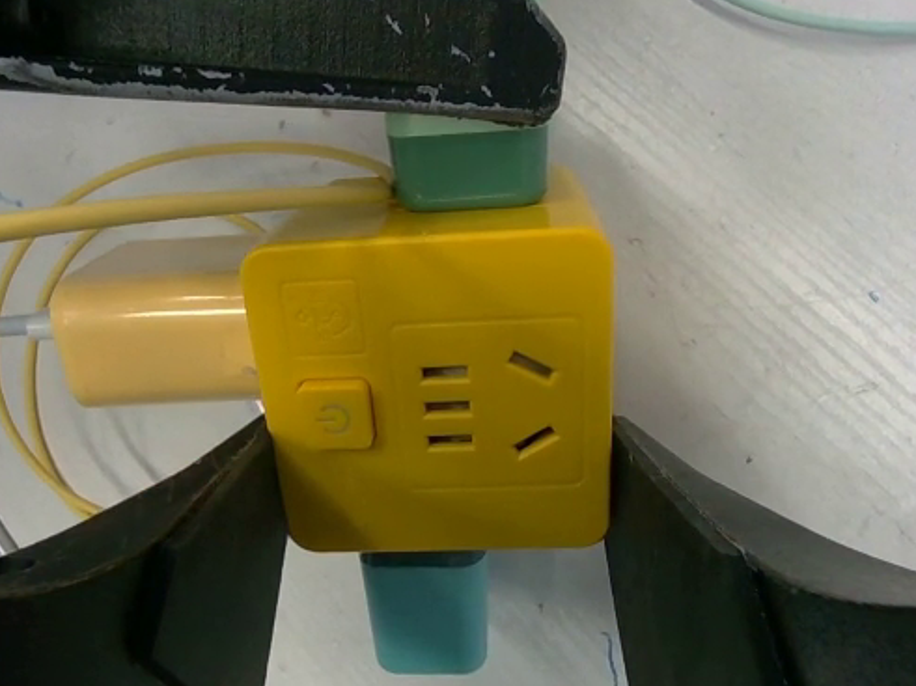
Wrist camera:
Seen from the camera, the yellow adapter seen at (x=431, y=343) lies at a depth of 0.117 m.
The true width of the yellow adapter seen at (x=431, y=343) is 0.057 m.
